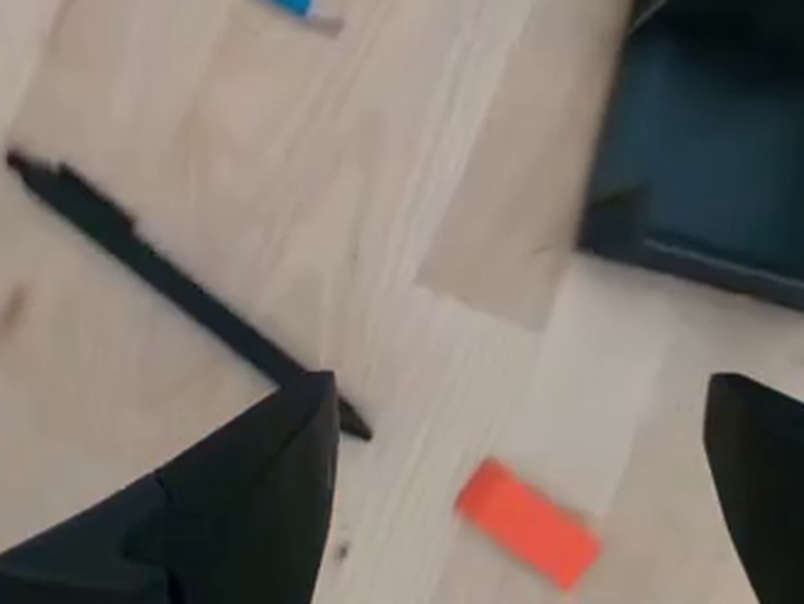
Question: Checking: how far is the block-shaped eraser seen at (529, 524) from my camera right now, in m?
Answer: 0.269

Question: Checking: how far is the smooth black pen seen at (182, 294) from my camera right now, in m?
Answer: 0.254

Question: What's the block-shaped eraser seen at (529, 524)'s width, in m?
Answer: 0.021

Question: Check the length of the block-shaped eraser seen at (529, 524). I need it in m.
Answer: 0.051

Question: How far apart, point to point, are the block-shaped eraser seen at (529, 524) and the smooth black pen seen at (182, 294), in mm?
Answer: 139

